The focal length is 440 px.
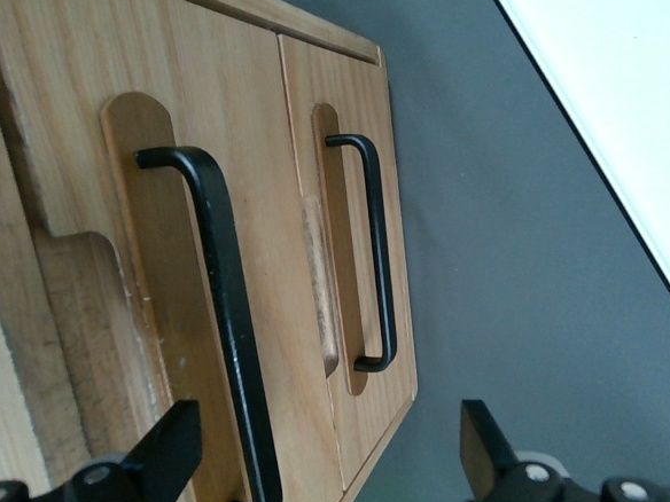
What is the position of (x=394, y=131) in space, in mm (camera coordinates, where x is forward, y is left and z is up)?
(409, -55, 111)

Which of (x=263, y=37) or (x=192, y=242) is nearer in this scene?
(x=192, y=242)

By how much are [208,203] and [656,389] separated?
389 millimetres

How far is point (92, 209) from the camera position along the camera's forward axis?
154 mm

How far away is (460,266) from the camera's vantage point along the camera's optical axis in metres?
0.41

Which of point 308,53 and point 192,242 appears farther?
point 308,53

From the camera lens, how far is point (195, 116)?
0.20 metres

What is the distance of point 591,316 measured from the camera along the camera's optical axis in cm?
36.2

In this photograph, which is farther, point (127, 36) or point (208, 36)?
point (208, 36)

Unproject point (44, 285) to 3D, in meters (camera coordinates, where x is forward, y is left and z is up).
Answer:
(0.143, 0.092, -0.011)

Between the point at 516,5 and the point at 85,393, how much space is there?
0.37m

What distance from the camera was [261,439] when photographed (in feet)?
0.58

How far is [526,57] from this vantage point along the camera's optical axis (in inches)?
13.47

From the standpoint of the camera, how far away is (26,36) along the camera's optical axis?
0.454 feet

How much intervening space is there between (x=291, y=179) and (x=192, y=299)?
10.4 centimetres

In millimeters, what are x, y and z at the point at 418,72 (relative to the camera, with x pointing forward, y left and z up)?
(385, -73, 156)

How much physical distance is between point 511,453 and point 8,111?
0.551 feet

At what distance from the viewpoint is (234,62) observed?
0.726 feet

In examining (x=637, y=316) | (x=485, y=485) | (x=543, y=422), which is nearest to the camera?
(x=485, y=485)

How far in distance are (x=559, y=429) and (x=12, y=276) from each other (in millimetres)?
434

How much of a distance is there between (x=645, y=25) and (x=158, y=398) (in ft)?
1.25

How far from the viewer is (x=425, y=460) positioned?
479 mm

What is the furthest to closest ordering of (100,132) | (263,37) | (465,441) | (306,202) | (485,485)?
(306,202)
(263,37)
(100,132)
(465,441)
(485,485)
